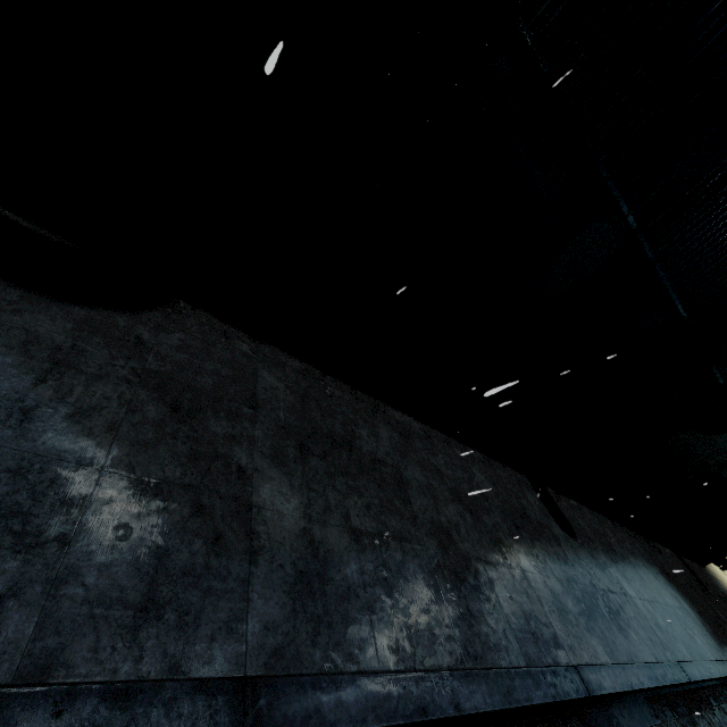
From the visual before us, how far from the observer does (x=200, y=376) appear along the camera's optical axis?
4.13m

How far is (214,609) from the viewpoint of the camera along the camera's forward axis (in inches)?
102

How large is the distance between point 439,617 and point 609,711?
3692mm

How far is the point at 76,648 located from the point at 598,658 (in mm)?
7049

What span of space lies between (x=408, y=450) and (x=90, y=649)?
190 inches

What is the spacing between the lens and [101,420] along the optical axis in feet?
9.82

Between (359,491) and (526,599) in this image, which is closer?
(359,491)

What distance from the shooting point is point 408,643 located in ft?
11.4

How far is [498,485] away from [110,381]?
24.4 ft

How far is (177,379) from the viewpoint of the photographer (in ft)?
12.7

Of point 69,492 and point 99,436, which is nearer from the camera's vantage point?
point 69,492

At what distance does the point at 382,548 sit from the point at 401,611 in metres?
0.64

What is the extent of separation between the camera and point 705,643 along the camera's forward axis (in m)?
10.1

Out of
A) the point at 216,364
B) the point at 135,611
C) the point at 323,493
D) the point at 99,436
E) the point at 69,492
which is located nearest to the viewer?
the point at 135,611

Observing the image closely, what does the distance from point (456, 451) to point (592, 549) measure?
5032 mm

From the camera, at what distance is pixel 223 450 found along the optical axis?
3613 mm

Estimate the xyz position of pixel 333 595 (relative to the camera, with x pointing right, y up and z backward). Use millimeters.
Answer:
(-273, -2107, -3297)

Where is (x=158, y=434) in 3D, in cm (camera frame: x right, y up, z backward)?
(-184, -64, -325)

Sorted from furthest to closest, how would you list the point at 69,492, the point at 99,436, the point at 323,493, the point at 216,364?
the point at 216,364 > the point at 323,493 > the point at 99,436 > the point at 69,492

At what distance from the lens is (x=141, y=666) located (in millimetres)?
2121

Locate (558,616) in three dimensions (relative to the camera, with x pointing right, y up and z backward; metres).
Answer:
(3.07, -3.99, -5.73)

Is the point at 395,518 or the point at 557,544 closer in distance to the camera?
the point at 395,518

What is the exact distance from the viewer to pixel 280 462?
13.2 feet
